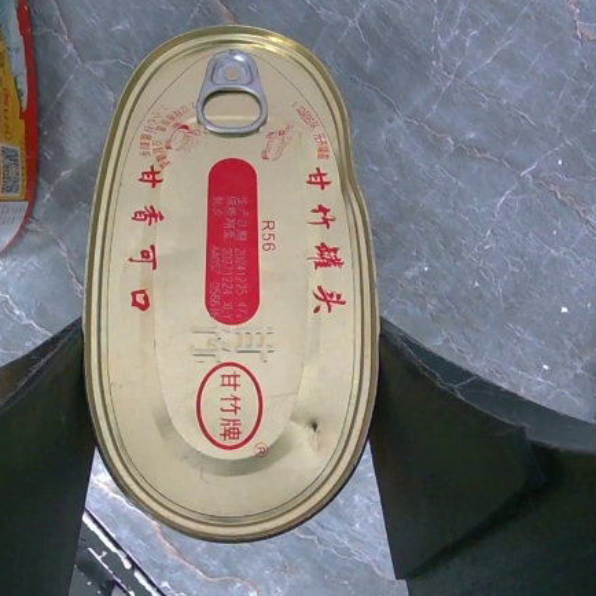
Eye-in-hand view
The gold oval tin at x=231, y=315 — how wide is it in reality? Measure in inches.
about 2.7in

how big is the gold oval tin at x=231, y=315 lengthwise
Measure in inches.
about 5.1in

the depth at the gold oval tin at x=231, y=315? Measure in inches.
about 5.1in

